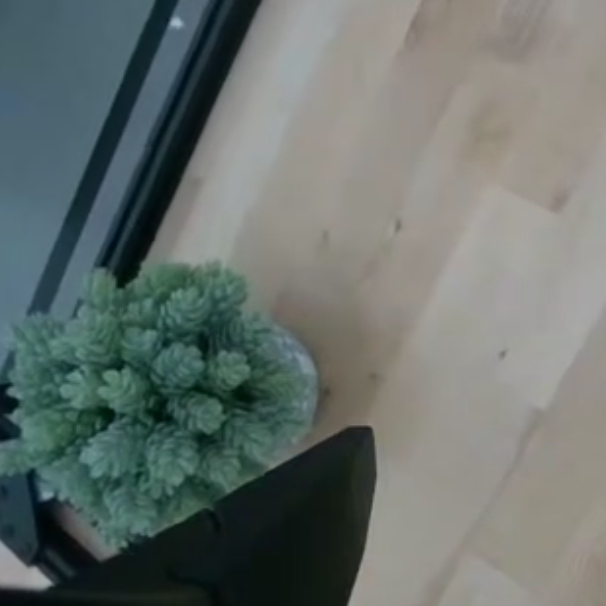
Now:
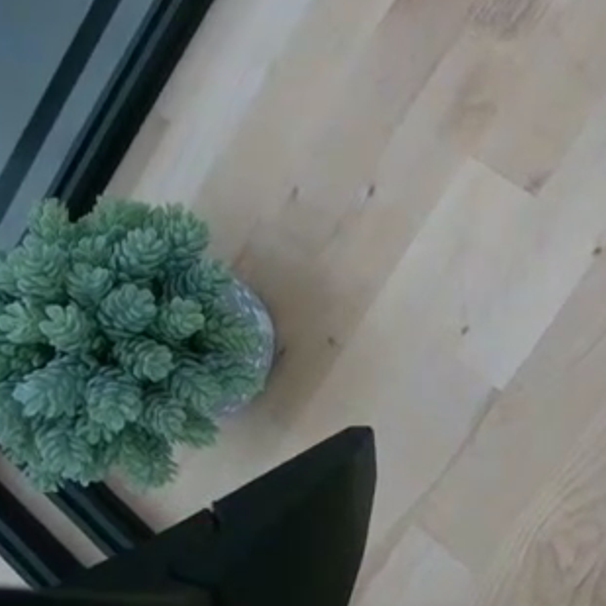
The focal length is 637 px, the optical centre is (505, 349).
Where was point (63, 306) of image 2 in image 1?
[119, 370]
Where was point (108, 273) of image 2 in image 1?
[157, 334]
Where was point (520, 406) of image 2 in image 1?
[564, 425]
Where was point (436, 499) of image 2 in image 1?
[489, 524]
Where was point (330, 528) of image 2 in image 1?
on the gripper
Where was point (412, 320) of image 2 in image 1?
[450, 349]
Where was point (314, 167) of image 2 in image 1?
[342, 210]
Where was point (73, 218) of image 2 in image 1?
[121, 284]
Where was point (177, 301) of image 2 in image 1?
[223, 354]
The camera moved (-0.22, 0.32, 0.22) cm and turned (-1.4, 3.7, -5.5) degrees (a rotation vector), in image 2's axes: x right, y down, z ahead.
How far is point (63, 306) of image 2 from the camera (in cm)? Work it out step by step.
Same point in image 1: (119, 370)
Lens distortion: small
Without the rotation = (119, 370) rotated by (1.4, -3.7, 5.5) degrees = (61, 314)
Disparity in y = 314 - 306 = 8 px, too small to triangulate
Estimated depth ~ 27.5 cm
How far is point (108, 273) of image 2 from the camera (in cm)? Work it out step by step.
Same point in image 1: (157, 334)
Lens distortion: small
Without the rotation = (157, 334) rotated by (1.4, -3.7, 5.5) degrees = (105, 281)
Disparity in y = 281 - 273 = 8 px, too small to triangulate
Estimated depth ~ 27.9 cm
